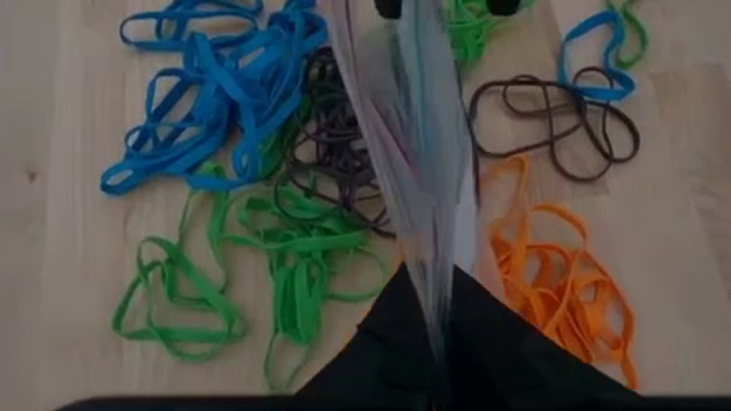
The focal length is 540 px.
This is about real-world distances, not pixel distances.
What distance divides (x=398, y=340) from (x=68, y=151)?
294 millimetres

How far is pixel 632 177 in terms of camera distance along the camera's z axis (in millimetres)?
278

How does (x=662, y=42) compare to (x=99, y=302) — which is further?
(x=662, y=42)

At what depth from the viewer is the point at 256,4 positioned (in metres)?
0.322

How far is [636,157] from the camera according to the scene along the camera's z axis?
28.2 centimetres

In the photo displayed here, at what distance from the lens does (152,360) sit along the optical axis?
0.267 metres

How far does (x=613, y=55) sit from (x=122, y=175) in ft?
0.930

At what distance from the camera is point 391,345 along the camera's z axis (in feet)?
0.229

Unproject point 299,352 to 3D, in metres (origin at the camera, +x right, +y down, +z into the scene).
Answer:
(-0.032, 0.071, 0.263)

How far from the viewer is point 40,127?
12.25 inches

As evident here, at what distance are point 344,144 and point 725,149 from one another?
20.7 cm

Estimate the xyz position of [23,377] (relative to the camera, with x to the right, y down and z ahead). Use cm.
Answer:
(-16.7, 8.4, 26.9)

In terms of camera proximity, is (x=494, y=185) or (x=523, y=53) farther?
(x=523, y=53)

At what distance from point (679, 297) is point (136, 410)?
0.282 meters

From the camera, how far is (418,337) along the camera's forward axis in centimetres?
7.2

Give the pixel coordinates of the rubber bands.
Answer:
(302, 170)

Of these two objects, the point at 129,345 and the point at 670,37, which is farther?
the point at 670,37

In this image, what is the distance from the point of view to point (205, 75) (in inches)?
11.54
